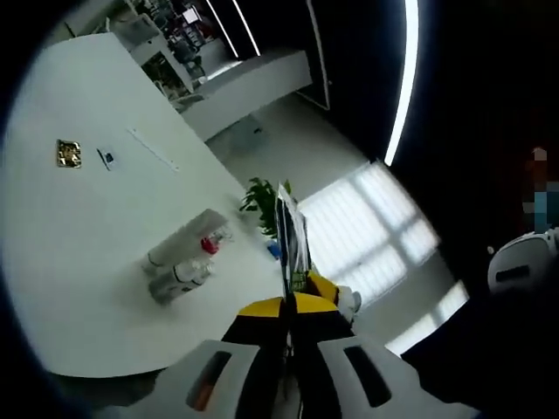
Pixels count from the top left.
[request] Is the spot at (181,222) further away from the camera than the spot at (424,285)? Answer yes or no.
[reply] no
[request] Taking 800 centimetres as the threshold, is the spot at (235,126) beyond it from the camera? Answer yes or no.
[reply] no
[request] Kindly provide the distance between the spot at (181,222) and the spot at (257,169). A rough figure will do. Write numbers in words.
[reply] two hundred seventy-four centimetres
